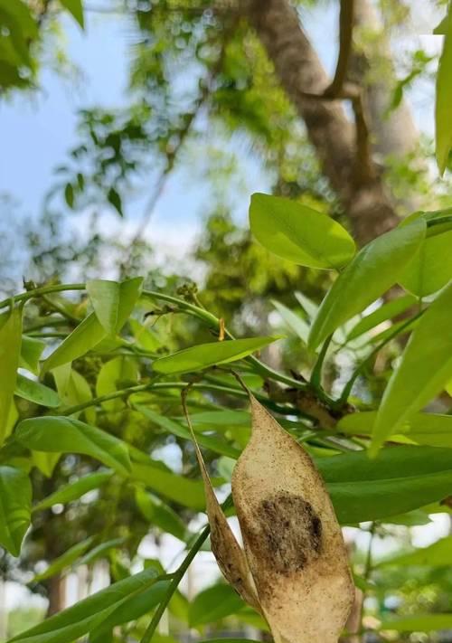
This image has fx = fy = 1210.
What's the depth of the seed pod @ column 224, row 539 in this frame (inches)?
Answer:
Approximately 12 inches.
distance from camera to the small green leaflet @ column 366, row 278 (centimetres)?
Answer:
Approximately 32 centimetres.
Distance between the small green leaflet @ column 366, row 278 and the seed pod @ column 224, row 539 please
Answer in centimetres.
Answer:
Approximately 8 centimetres.
